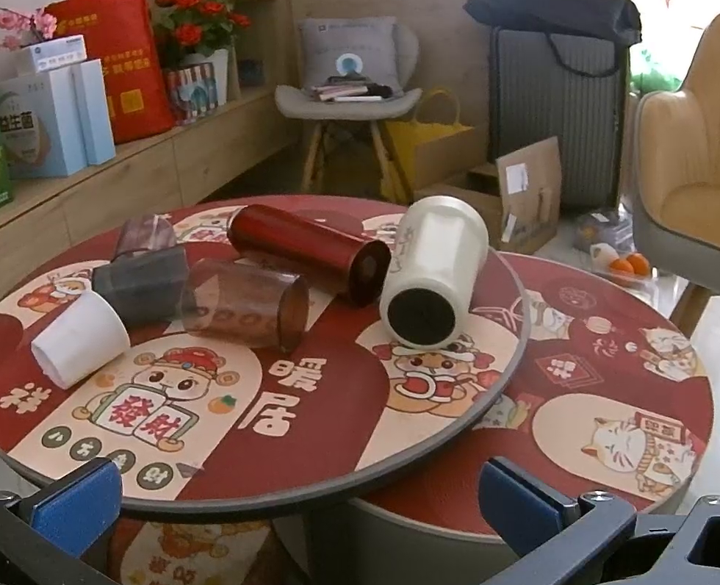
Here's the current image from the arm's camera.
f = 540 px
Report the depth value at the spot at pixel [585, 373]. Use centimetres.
51.6 cm
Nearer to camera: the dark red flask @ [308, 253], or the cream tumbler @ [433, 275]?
The cream tumbler
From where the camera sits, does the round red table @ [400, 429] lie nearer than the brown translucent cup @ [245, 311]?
Yep
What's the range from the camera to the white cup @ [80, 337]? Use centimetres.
40.0 cm
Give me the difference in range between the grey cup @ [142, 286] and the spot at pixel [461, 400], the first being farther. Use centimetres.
6.9 cm
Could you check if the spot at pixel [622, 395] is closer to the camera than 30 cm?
Nope
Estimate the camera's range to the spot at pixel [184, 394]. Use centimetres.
40.7 cm
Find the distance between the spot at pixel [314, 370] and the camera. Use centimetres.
43.3 cm
